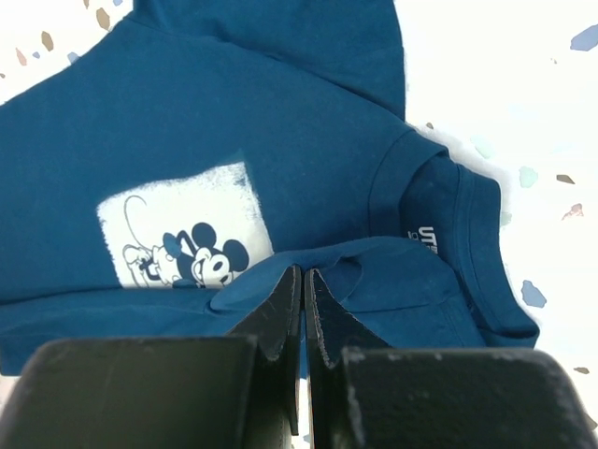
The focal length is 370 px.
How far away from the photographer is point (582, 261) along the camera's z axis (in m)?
0.226

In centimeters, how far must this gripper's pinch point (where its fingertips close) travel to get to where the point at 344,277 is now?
11.4

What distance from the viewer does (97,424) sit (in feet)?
0.095

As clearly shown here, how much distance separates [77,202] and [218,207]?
0.169 metres

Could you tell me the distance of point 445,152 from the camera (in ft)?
0.728

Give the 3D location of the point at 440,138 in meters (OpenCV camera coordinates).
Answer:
(0.086, -0.059, 0.235)

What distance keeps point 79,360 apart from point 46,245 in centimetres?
45.9

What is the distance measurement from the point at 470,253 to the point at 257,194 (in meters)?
0.162

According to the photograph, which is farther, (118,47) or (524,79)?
(118,47)

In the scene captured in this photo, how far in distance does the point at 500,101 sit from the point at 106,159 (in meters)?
0.325

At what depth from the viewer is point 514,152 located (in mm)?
223

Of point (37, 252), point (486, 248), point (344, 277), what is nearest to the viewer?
point (486, 248)

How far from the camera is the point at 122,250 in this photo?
0.364 m

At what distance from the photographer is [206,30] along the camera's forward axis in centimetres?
26.9

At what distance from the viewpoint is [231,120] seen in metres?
0.283

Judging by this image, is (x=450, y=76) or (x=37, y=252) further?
(x=37, y=252)

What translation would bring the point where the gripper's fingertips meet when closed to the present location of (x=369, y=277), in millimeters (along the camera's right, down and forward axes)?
(46, 15, 112)

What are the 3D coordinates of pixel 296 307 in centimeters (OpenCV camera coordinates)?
(-0.3, 2.1, 10.1)

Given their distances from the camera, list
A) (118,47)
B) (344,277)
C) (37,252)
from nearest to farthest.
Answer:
(344,277) → (118,47) → (37,252)

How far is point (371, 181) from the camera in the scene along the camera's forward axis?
0.823 ft

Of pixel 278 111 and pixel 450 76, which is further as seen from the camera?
pixel 278 111

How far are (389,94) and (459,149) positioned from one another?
5.7 centimetres

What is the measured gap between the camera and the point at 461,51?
0.218 meters

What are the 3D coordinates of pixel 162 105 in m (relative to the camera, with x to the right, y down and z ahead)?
(-0.119, -0.103, 0.301)

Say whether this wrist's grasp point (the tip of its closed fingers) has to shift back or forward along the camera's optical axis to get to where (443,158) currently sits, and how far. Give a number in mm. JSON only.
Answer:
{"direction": "forward", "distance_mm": 72}

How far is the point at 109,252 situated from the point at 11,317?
169 millimetres

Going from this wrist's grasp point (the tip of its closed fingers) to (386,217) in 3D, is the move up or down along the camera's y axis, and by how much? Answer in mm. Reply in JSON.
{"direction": "up", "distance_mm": 27}
